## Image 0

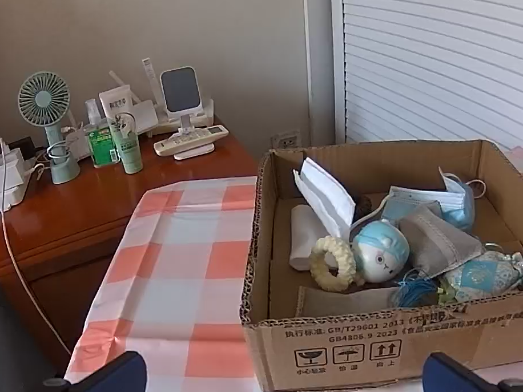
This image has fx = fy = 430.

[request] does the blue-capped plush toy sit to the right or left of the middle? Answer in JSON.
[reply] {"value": "right"}
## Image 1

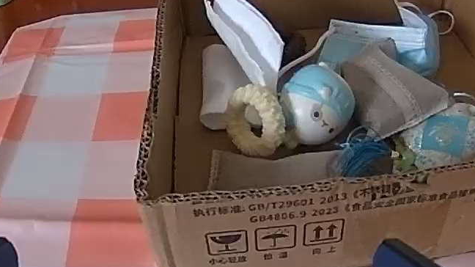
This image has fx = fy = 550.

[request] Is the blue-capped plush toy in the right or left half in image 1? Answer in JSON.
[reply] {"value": "right"}
